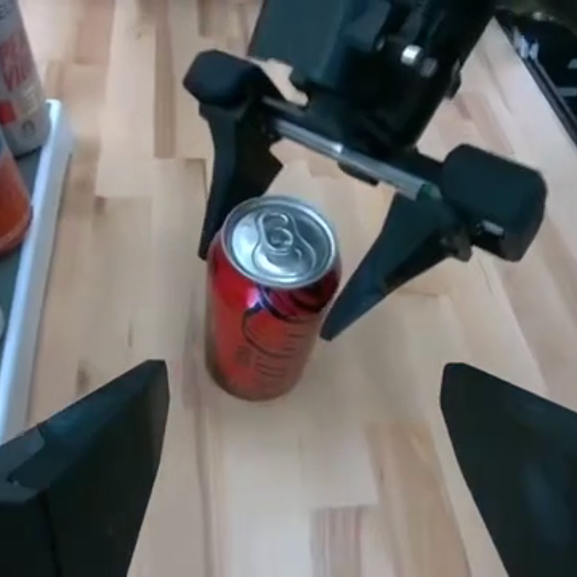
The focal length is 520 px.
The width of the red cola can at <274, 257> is 0.060m.
